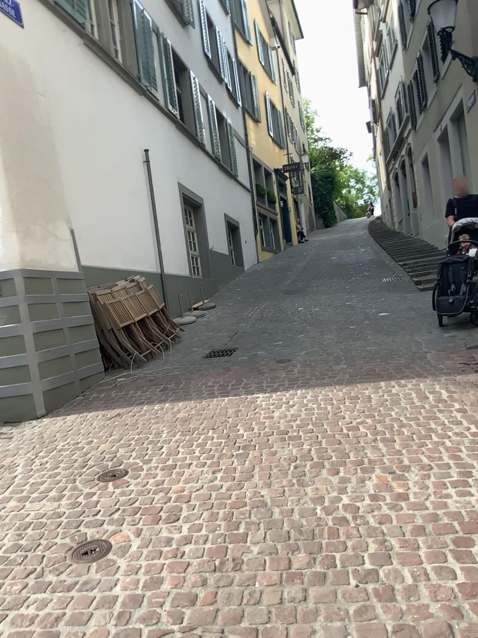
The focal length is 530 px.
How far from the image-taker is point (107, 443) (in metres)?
3.79

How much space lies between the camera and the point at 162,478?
3.17 m

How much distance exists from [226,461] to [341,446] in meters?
0.73

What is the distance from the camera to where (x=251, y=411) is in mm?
4145

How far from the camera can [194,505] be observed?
9.20 feet

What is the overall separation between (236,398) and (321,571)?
2.37 metres

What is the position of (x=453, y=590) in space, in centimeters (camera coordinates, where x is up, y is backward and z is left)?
(-105, -199, -81)

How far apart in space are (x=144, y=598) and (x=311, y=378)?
9.83 ft

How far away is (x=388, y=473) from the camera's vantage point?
291cm

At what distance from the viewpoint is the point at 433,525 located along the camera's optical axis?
2.39 m

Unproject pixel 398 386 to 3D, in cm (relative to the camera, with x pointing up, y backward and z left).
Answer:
(-61, -438, -132)

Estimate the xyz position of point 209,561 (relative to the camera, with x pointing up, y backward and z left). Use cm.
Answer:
(-108, -232, 13)

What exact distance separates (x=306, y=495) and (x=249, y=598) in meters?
0.79

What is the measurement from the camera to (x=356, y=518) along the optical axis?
8.26 ft

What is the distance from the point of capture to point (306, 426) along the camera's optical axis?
3.73 meters

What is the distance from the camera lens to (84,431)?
13.5 ft
